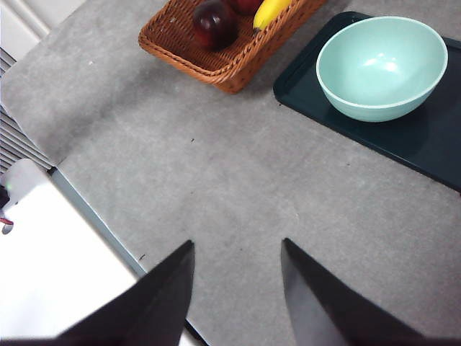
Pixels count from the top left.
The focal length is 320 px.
Q: If the gripper were to line up with the dark tray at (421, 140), would it shift left or right?
A: right
Q: If the gripper were to line up with the teal bowl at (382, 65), would it shift left or right?
A: right
Q: How far are the gripper fingertips from the basket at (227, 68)?
A: about 0.295 m
Q: Would moving the gripper 0.2 m in its pointing direction leave it still before the teal bowl? Return a boolean.
A: true
Q: Tell me how much farther the gripper must advance to line up with the dark tray.
A: about 0.215 m
